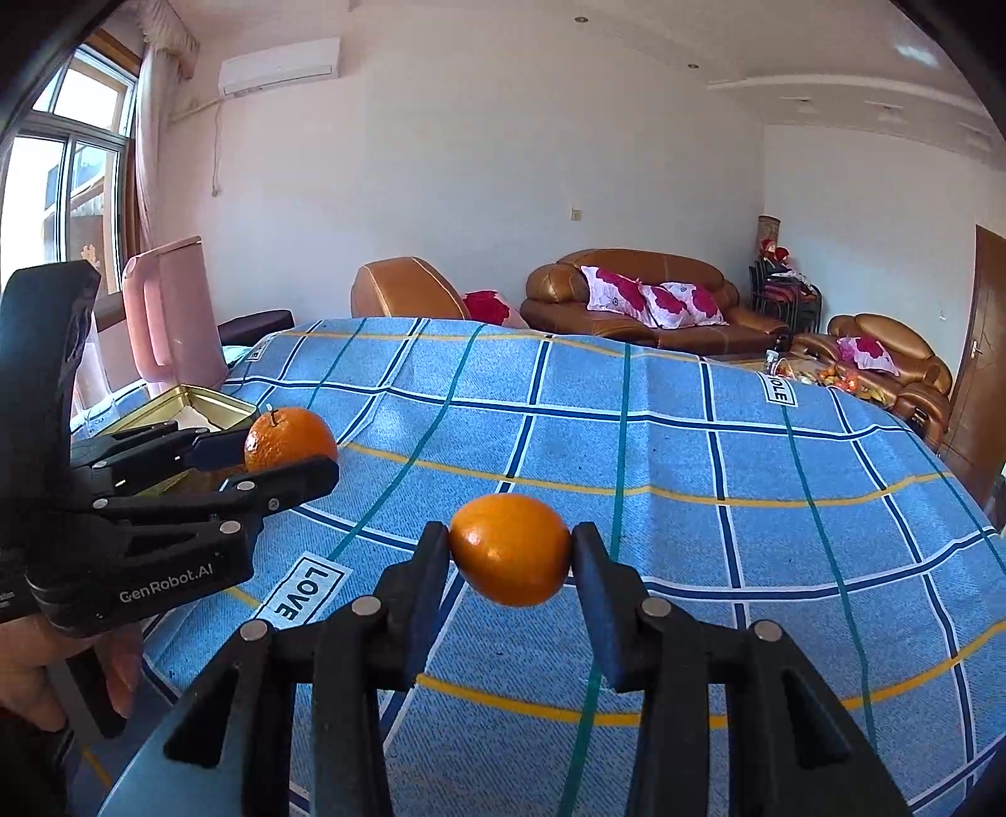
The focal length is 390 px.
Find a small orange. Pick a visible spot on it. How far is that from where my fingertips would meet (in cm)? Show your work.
Where the fingertips would meet: at (510, 538), depth: about 12.9 cm
Small orange: at (511, 545), depth: about 10.3 cm
Ahead = object depth - fingertip depth = 10.3 - 12.9 = -2.6 cm
Right of the fingertips: about 0.0 cm
Down from the fingertips: about -0.5 cm
Distance = sqrt(ahead^2 + right^2 + down^2) = sqrt((-2.6)^2 + 0.0^2 + (-0.5)^2) = 2.6 cm
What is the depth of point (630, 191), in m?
2.567
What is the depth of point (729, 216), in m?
2.970
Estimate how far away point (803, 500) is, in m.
0.221
